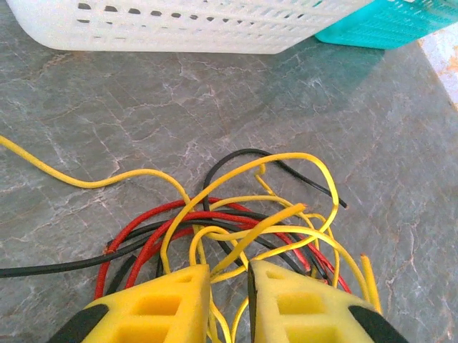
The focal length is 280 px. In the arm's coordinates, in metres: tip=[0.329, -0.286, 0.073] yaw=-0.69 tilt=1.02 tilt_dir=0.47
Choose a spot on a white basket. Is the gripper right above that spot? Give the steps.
White basket: pixel (244, 26)
Spot straight below the gripper: (165, 286)
Gap right in the picture ≈ 0.020 m
Gap up in the picture ≈ 0.150 m
Picture right, in the arm's axes = (cos(yaw), sin(yaw)) = (cos(-0.69), sin(-0.69)) = (0.771, -0.637)
Picture up, in the arm's axes = (-sin(yaw), cos(yaw)) = (0.637, 0.771)
Move = gap right × picture right + gap up × picture up = 0.020 × (0.771, -0.637) + 0.150 × (0.637, 0.771) = (0.111, 0.103) m
New position = tip + move = (0.329, -0.286) + (0.111, 0.103) = (0.440, -0.183) m
Distance to move = √(0.111² + 0.103²) = 0.151 m
Lined up (within 0.02 m)? 0.151 ≥ 0.02, so no
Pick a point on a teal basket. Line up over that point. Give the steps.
Teal basket: pixel (385, 24)
Spot straight below the gripper: (165, 286)
Gap right in the picture ≈ 0.192 m
Gap up in the picture ≈ 0.254 m
Picture right, in the arm's axes = (cos(yaw), sin(yaw)) = (cos(-0.69), sin(-0.69)) = (0.771, -0.637)
Picture up, in the arm's axes = (-sin(yaw), cos(yaw)) = (0.637, 0.771)
Move = gap right × picture right + gap up × picture up = 0.192 × (0.771, -0.637) + 0.254 × (0.637, 0.771) = (0.310, 0.074) m
New position = tip + move = (0.329, -0.286) + (0.310, 0.074) = (0.639, -0.212) m
Distance to move = √(0.310² + 0.074²) = 0.319 m
Lined up before the move (within 0.02 m)? 0.319 ≥ 0.02, so no
